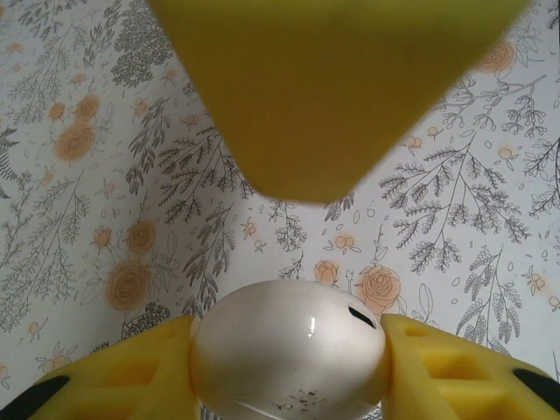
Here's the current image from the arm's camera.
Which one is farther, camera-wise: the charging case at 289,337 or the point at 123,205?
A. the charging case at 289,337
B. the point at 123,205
B. the point at 123,205
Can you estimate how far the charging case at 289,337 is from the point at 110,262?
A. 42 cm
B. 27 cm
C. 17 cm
B. 27 cm
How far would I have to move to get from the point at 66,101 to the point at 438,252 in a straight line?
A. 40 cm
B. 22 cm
A. 40 cm
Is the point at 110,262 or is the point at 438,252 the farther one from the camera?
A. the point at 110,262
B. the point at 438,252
A. the point at 110,262
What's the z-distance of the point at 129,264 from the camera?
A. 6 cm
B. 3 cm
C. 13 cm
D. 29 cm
D. 29 cm
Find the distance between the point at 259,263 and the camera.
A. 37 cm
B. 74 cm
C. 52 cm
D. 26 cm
D. 26 cm
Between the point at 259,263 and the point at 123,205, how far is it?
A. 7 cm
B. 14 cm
B. 14 cm
